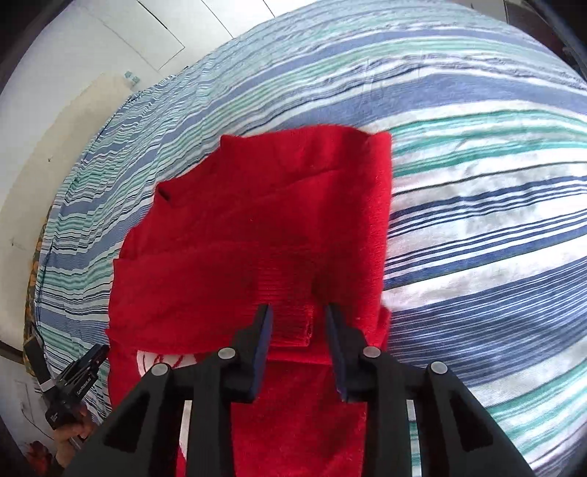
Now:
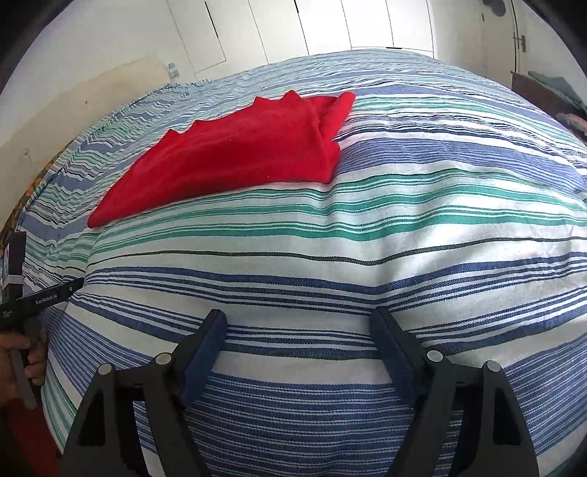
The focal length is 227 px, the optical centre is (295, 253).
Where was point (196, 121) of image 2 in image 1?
[158, 185]
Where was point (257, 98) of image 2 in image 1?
[223, 132]
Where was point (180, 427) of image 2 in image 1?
on the gripper
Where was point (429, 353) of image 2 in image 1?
on the gripper
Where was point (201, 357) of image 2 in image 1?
on the gripper
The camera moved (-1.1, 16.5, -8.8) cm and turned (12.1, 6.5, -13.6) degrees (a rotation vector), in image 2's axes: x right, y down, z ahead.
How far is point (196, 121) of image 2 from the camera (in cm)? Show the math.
Same point in image 1: (158, 185)
Lens distortion: too large to triangulate
Depth by eye ≈ 34.8 cm
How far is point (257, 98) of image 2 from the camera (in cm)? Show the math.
Same point in image 1: (223, 132)
Lens distortion: too large to triangulate
Depth by eye ≈ 32.6 cm
